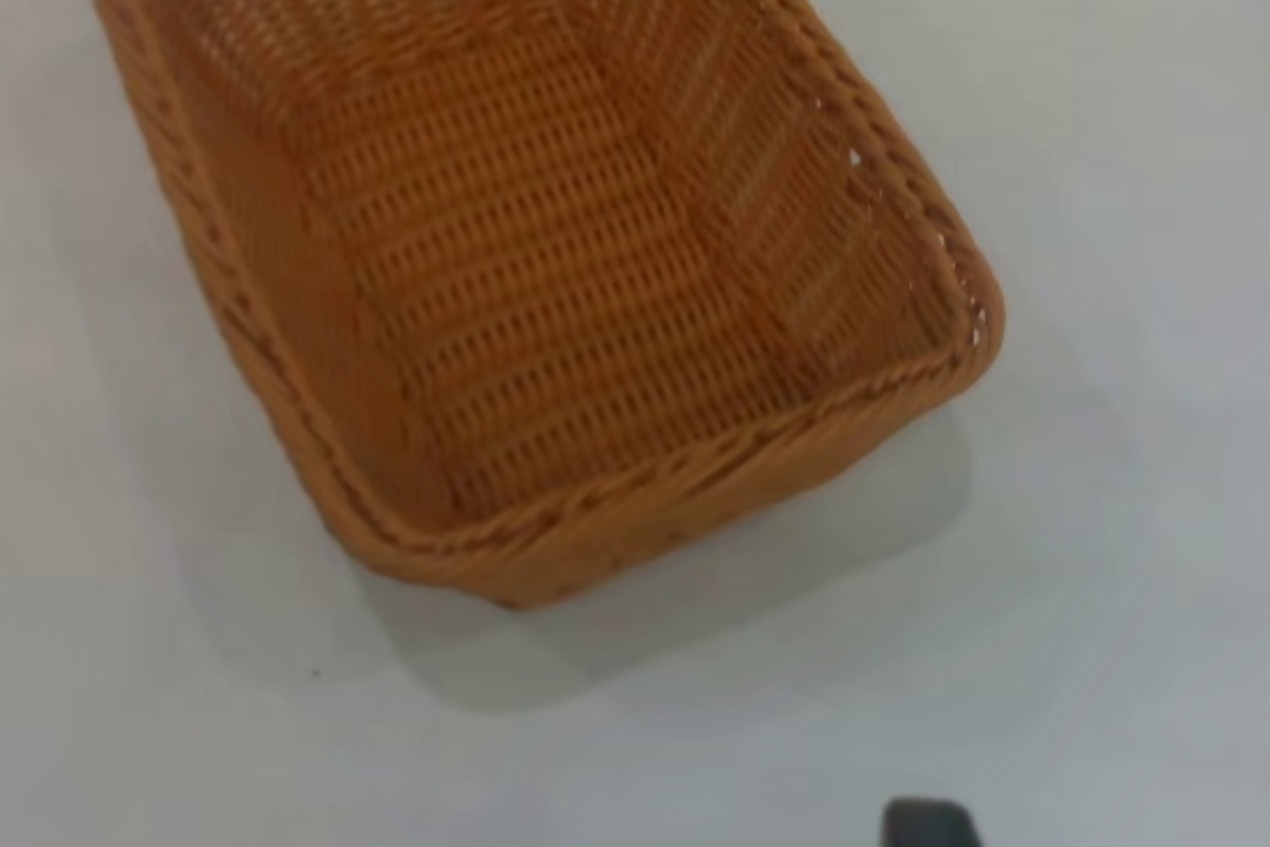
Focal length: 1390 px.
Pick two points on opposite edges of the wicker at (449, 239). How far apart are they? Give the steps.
True size ≈ 20.4 cm
Endpoints: (228, 338), (849, 61)
Size in the image = √((849 − 228)² + (338 − 61)²) = 680 px
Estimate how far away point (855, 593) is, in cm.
45.1
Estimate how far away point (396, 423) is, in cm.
44.6
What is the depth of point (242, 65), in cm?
47.5
